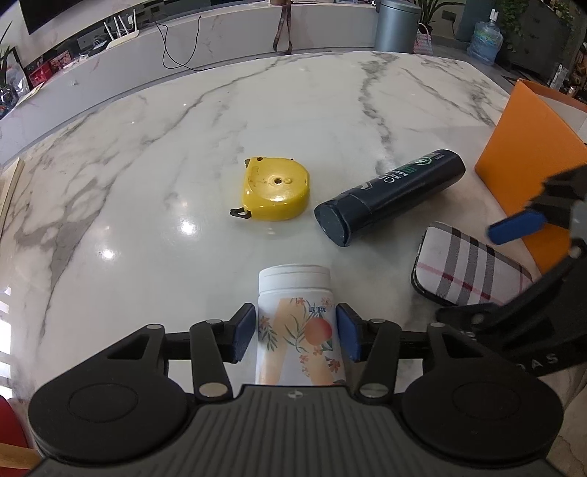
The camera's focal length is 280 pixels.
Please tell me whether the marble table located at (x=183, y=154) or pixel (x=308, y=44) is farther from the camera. pixel (x=308, y=44)
